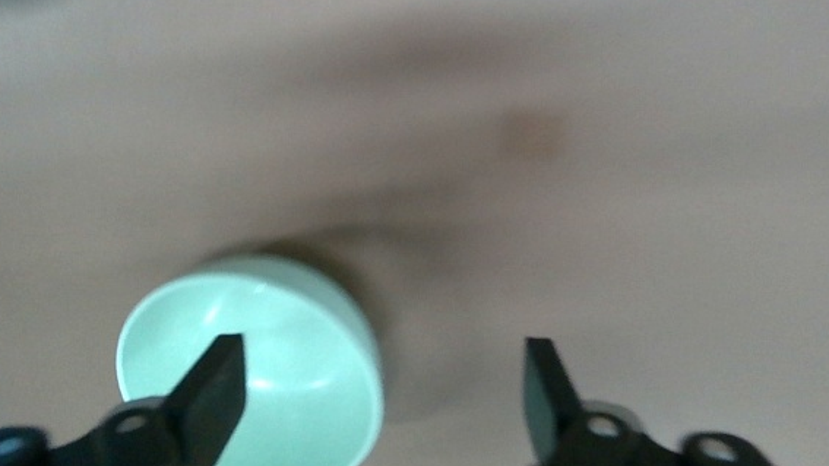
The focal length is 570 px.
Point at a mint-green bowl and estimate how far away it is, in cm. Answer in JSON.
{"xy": [310, 424], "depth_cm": 30.3}
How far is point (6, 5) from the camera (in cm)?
27.8
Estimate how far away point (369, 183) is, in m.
0.29
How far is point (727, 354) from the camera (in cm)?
30.1
